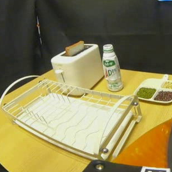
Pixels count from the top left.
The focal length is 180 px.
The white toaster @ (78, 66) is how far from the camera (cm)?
68.6 centimeters

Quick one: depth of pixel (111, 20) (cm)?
86.0 centimeters

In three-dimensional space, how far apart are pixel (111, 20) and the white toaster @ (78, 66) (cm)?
36.5 centimeters

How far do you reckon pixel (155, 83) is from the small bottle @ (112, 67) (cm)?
18.9 centimeters

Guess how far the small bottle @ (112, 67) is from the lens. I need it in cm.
67.1 centimeters

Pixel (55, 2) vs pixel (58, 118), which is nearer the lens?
Pixel (58, 118)

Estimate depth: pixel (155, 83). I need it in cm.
69.0 centimeters

